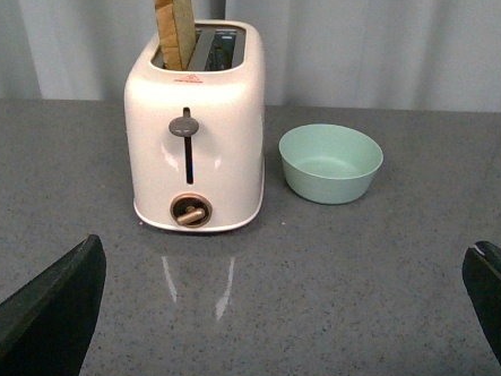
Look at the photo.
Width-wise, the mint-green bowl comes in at 11.3 centimeters.
